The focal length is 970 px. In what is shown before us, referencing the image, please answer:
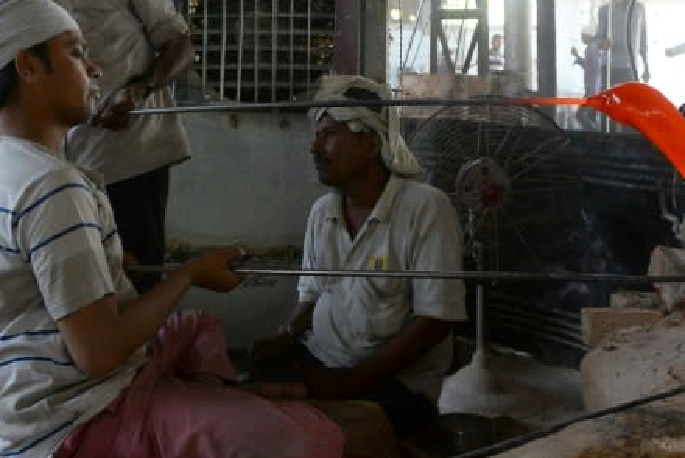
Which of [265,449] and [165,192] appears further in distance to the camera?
[165,192]

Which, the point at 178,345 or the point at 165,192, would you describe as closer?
the point at 178,345

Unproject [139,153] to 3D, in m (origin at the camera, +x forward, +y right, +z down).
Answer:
(3.34, -0.68, -0.26)

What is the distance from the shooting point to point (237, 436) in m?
2.17

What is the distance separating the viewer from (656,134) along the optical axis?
2257mm

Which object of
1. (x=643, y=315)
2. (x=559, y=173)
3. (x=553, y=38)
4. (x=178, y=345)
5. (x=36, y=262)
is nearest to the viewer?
(x=36, y=262)

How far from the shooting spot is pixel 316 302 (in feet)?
11.9

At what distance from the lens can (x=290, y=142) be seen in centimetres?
488

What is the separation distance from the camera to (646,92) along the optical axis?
227 centimetres

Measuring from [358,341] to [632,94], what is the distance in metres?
1.51

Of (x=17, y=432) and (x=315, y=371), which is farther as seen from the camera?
(x=315, y=371)

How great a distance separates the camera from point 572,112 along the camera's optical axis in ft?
41.3

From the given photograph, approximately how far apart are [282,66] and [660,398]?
3016mm

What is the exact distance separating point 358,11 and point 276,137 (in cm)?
75

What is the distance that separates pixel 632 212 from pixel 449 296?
1.69 meters

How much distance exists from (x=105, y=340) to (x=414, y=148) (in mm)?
2916

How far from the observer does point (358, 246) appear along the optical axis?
139 inches

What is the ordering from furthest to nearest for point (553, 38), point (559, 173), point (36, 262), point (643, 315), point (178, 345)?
1. point (553, 38)
2. point (559, 173)
3. point (643, 315)
4. point (178, 345)
5. point (36, 262)

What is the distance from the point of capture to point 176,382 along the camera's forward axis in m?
2.33

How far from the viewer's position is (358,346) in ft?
11.3

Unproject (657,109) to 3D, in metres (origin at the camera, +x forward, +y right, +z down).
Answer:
(2.26, 0.76, -0.29)

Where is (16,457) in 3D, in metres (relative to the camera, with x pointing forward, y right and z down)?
(2.25, -0.72, 0.51)

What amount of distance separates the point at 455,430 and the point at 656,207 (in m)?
1.59
